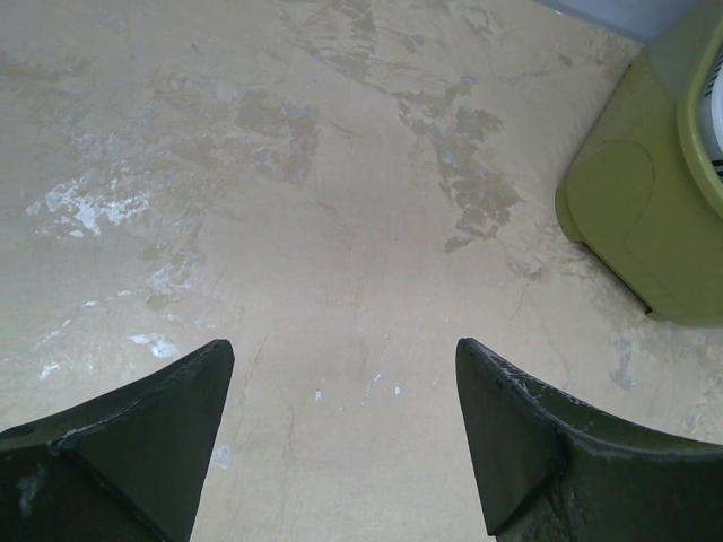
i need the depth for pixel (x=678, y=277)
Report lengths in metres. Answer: 0.401
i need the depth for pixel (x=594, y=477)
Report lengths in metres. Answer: 0.062
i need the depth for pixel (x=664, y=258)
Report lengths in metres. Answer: 0.396
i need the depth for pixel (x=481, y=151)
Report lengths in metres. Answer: 0.467
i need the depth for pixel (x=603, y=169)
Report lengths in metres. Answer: 0.418
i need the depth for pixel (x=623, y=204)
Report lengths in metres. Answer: 0.399
